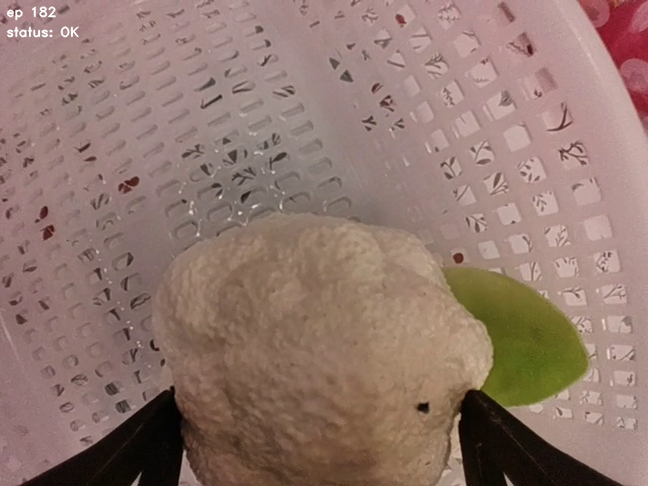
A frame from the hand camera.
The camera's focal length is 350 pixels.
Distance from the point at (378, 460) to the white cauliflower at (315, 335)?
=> Around 3.6 cm, point to point.
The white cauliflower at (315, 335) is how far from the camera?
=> It's 7.6 cm away.
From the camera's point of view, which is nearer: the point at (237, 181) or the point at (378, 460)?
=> The nearer one is the point at (378, 460).
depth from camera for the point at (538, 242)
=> The depth is 9.3 cm.
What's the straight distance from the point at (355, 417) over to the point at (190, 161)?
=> About 12.1 cm.
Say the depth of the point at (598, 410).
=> The depth is 8.5 cm.
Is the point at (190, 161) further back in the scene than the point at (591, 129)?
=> Yes
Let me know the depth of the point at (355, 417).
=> It's about 7.1 cm away.
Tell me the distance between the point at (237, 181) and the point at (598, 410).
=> It comes to 17.2 cm.
